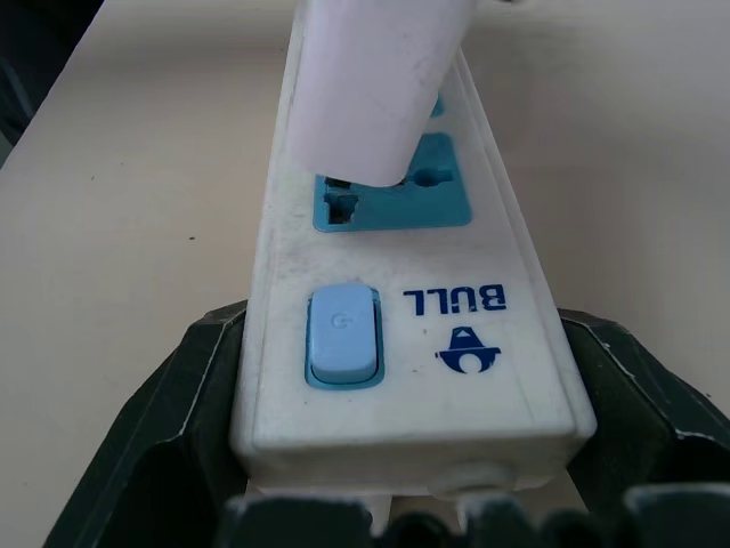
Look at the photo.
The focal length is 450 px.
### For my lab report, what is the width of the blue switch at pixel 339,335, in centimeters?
1.2 cm.

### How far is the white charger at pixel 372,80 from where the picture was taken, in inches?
2.7 in.

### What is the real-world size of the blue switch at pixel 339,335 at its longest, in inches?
0.7 in.

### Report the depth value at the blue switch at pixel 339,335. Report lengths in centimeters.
7.2 cm.

